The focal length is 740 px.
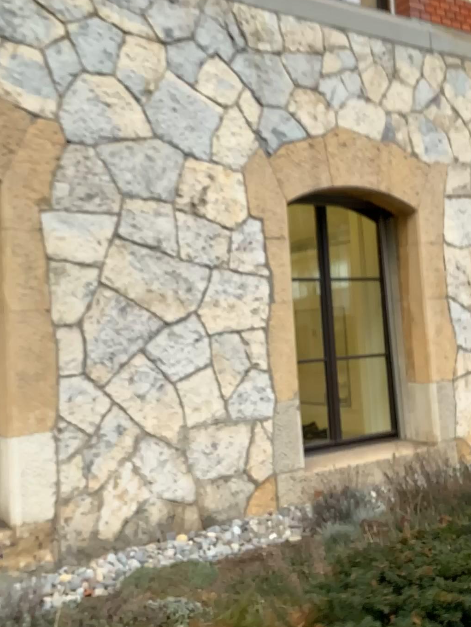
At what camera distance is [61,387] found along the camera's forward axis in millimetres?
4161

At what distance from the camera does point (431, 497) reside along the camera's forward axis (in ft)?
13.2

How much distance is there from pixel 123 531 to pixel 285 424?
1.29m

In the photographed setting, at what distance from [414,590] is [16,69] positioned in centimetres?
356

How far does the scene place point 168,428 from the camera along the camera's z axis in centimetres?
446

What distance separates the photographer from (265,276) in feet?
16.1

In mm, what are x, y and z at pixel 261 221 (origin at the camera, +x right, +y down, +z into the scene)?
(178, -618, 4936)

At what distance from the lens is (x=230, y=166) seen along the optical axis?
15.8 feet

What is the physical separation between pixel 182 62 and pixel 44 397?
2249mm

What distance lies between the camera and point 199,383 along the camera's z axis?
15.1ft

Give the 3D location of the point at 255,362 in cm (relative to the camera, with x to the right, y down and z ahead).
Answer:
(13, 32, 486)

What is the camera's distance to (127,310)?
4.36m

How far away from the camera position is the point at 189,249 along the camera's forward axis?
4.61 m

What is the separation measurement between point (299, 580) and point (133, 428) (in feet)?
9.42

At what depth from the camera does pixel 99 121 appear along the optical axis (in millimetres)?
4301

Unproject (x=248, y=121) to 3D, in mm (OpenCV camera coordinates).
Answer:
(85, -1295, 4915)

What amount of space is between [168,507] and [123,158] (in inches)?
81.3
